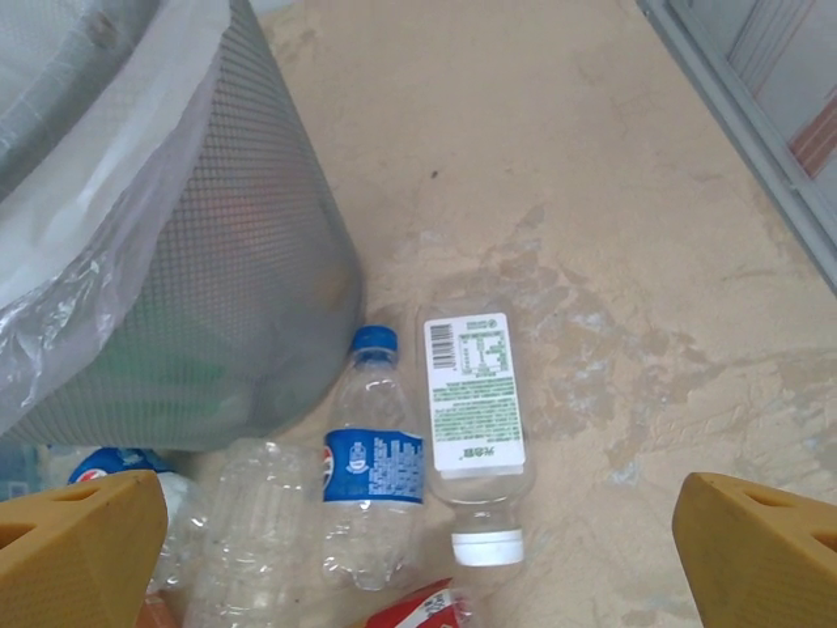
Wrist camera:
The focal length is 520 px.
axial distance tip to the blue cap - 23 centimetres
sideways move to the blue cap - 3 centimetres to the left
